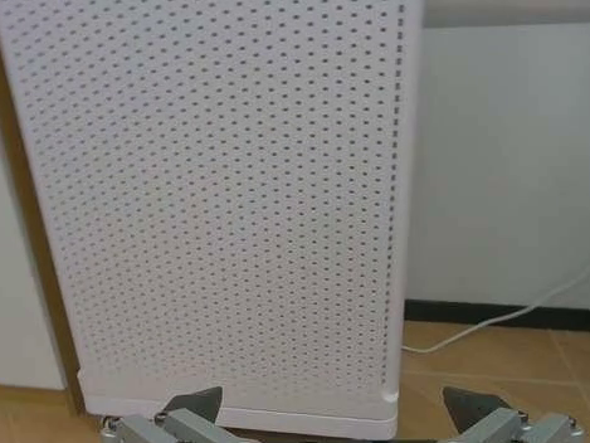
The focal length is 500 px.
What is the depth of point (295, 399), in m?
0.795
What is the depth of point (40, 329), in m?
0.853
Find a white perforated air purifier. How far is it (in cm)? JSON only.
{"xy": [215, 122], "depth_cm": 63.2}
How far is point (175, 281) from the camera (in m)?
0.739
